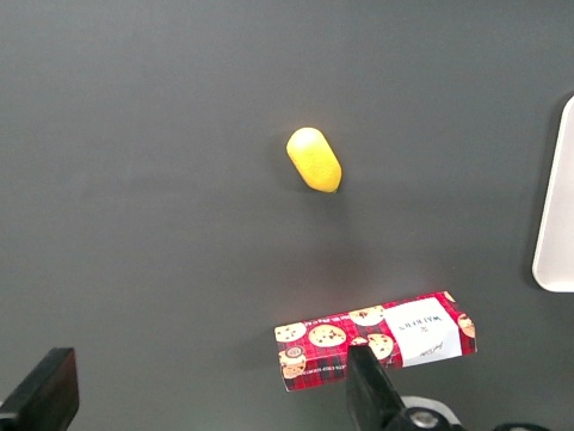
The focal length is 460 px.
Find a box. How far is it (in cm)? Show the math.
Location: (423, 330)
Opposite edges: (279, 359), (470, 319)
Size in the image = √((470 - 279)² + (359 - 319)²) = 195 px
Real size ≈ 23.6 cm
Depth = focal length · real size / size in the image = 460 · 23.6 / 195 = 55.7 cm
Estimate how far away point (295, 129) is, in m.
0.570
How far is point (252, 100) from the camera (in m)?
0.564
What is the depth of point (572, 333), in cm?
63.0
